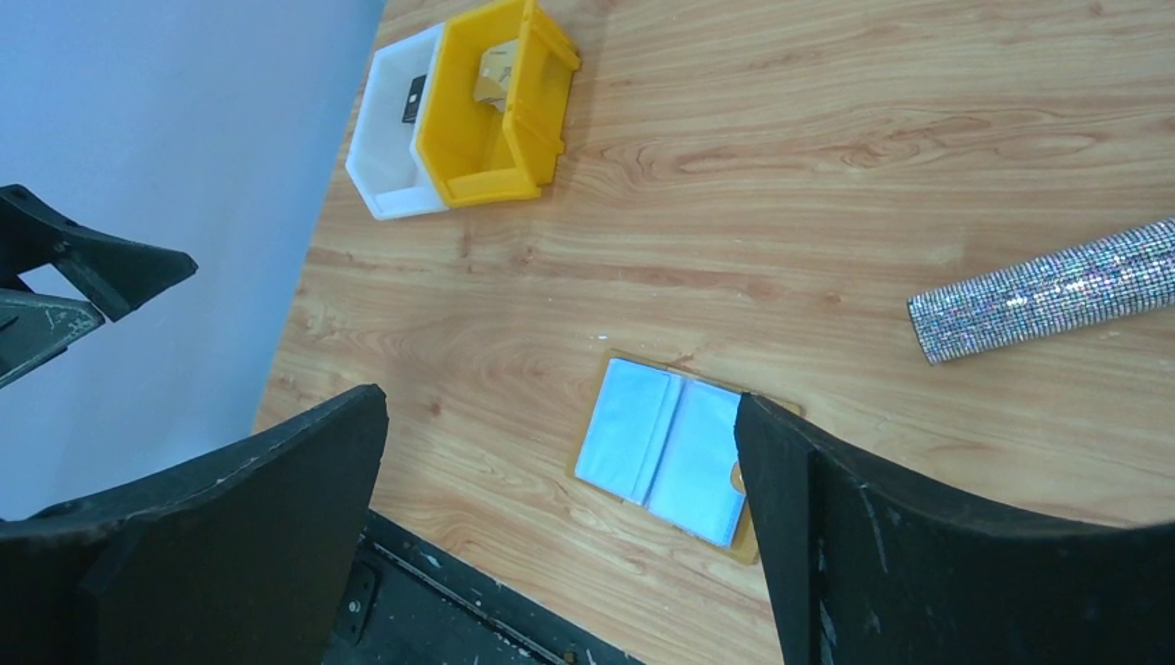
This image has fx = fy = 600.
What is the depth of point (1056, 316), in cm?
28.3
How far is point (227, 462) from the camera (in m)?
0.098
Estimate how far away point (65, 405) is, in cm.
67.9
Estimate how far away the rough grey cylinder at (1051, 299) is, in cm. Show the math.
Actual size ≈ 3.7 cm
Endpoints: (1039, 258), (1060, 331)
Size in pixels = √((1060 − 1039)² + (331 − 258)²) = 76 px
Distance from the camera = focal length × actual size ÷ size in pixels = 600 × 3.7 ÷ 76 = 29.2 cm
